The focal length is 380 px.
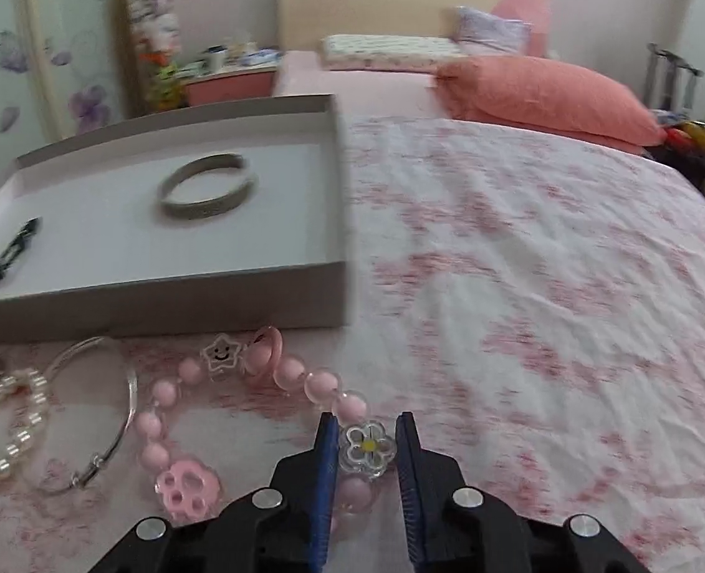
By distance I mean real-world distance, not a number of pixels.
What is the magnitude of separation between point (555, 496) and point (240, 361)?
126mm

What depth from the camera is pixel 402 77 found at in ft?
4.68

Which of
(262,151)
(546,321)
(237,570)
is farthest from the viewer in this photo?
(262,151)

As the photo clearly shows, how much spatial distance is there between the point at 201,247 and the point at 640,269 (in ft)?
0.85

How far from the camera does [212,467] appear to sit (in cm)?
11.4

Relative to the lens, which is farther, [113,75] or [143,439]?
[113,75]

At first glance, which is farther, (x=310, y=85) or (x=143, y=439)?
(x=310, y=85)

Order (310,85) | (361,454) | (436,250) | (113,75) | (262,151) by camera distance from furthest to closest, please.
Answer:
(113,75), (310,85), (262,151), (436,250), (361,454)

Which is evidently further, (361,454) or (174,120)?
(174,120)

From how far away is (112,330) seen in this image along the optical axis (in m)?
0.14

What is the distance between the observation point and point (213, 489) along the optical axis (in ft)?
0.35

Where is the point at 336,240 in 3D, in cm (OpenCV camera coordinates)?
(-0.8, -2.3, 18.8)

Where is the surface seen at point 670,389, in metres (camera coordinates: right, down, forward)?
(0.153, 0.045, 0.133)

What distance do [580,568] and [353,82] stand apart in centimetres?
156.1

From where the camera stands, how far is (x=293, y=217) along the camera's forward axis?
20.9 cm

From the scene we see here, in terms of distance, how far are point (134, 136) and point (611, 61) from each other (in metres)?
2.88

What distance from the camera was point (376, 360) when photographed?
0.480 feet

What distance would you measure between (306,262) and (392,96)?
4.165 ft

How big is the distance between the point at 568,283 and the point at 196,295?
0.18 meters

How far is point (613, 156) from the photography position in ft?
1.08

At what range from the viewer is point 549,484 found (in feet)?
0.35

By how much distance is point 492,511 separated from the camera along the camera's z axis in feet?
0.21

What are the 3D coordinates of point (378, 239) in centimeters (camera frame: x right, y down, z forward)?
(1.3, -2.5, 19.9)
